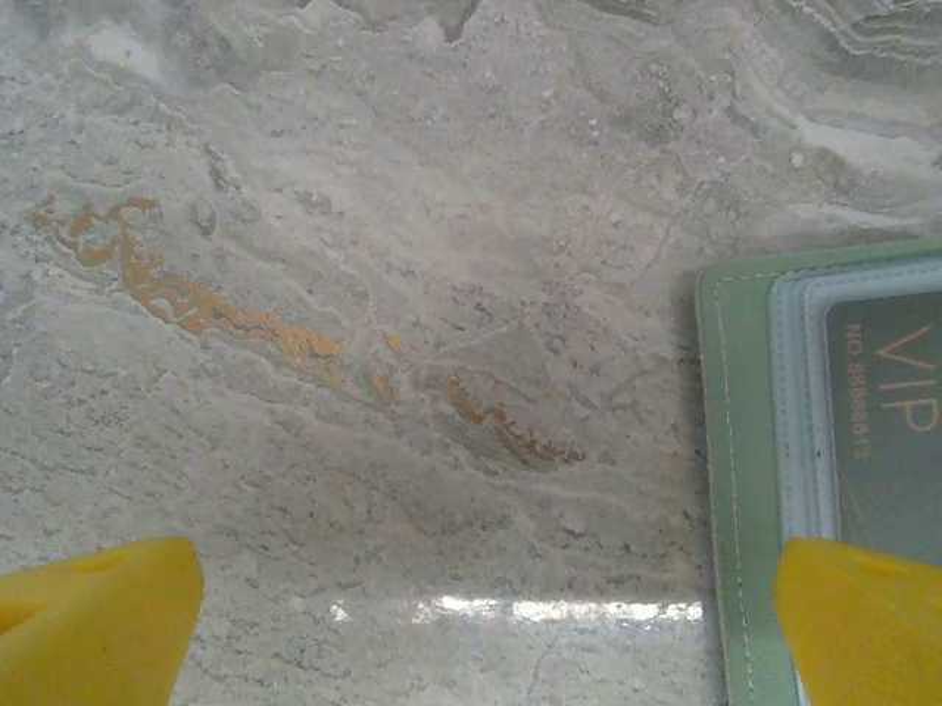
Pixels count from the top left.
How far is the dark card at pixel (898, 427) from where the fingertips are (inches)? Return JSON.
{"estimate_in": 3.2}
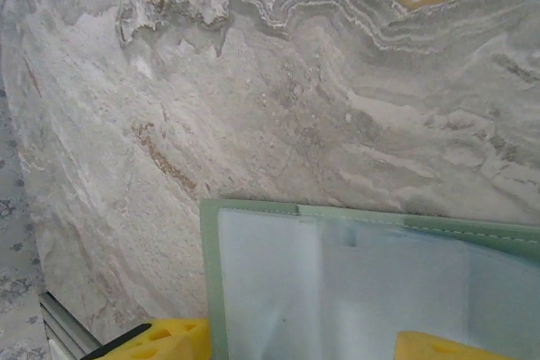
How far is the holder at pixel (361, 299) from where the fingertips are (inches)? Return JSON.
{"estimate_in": 1.3}
